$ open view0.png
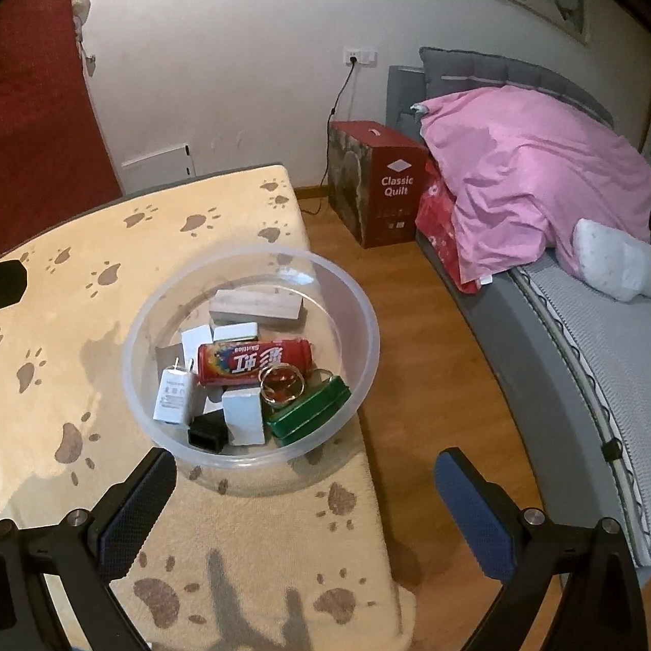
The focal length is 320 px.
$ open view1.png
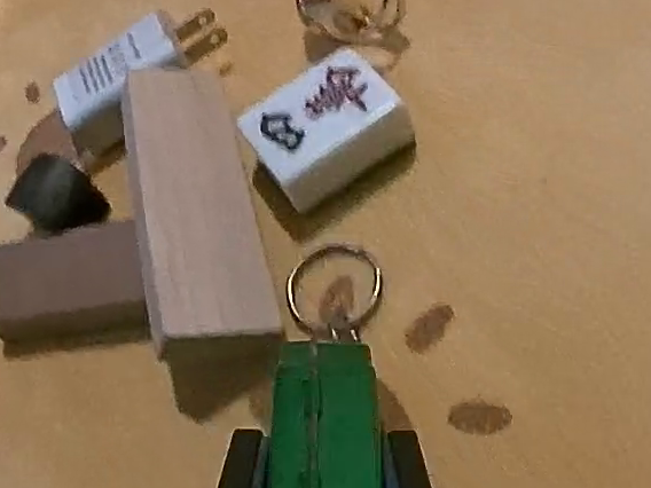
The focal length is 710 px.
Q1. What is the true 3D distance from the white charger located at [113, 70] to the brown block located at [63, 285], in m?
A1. 0.072 metres.

